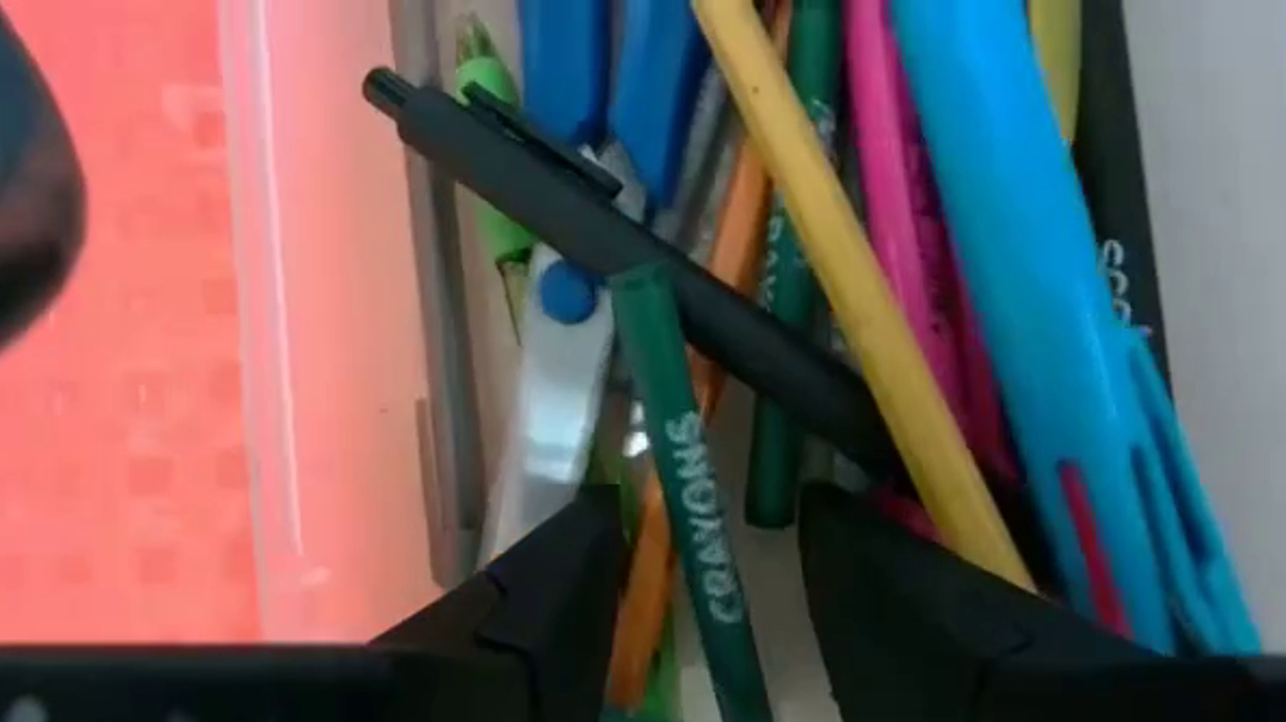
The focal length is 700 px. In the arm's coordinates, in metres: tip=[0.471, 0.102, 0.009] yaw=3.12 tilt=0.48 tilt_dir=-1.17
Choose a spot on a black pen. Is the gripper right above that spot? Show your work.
Black pen: pixel (601, 238)
Going straight down, the gripper lands at: (716, 518)
Offset right in the image ≈ -0.014 m
Offset up in the image ≈ 0.040 m
Image right, in the arm's axes = (cos(yaw), sin(yaw)) = (cos(3.12), sin(3.12)) = (-1.000, 0.022)
Image up, in the arm's axes = (-sin(yaw), cos(yaw)) = (-0.022, -1.000)
Move = offset right * image right + offset up * image up = -0.014 * (-1.000, 0.022) + 0.040 * (-0.022, -1.000) = (0.013, -0.040) m
Goal = tip + move = (0.471, 0.102) + (0.013, -0.040) = (0.484, 0.062) m
Distance to move = sqrt(0.013^2 + (-0.040)^2) = 0.042 m
Lined up (within 0.02 m)? 0.042 >= 0.02, so no
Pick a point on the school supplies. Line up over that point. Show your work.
School supplies: pixel (898, 327)
Going straight down, the gripper lands at: (716, 518)
Offset right in the image ≈ 0.024 m
Offset up in the image ≈ 0.026 m
Image right, in the arm's axes = (cos(yaw), sin(yaw)) = (cos(3.12), sin(3.12)) = (-1.000, 0.022)
Image up, in the arm's axes = (-sin(yaw), cos(yaw)) = (-0.022, -1.000)
Move = offset right * image right + offset up * image up = 0.024 * (-1.000, 0.022) + 0.026 * (-0.022, -1.000) = (-0.025, -0.025) m
Goal = tip + move = (0.471, 0.102) + (-0.025, -0.025) = (0.446, 0.077) m
Distance to move = sqrt((-0.025)^2 + (-0.025)^2) = 0.035 m
Already lined up (within 0.02 m)? 0.035 >= 0.02, so no
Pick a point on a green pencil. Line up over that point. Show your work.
Green pencil: pixel (686, 498)
Going straight down, the gripper lands at: (716, 518)
Offset right in the image ≈ -0.002 m
Offset up in the image ≈ 0.004 m
Image right, in the arm's axes = (cos(yaw), sin(yaw)) = (cos(3.12), sin(3.12)) = (-1.000, 0.022)
Image up, in the arm's axes = (-sin(yaw), cos(yaw)) = (-0.022, -1.000)
Move = offset right * image right + offset up * image up = -0.002 * (-1.000, 0.022) + 0.004 * (-0.022, -1.000) = (0.002, -0.004) m
Goal = tip + move = (0.471, 0.102) + (0.002, -0.004) = (0.473, 0.098) m
Distance to move = sqrt(0.002^2 + (-0.004)^2) = 0.004 m
Already lined up (within 0.02 m)? 0.004 < 0.02, so yes
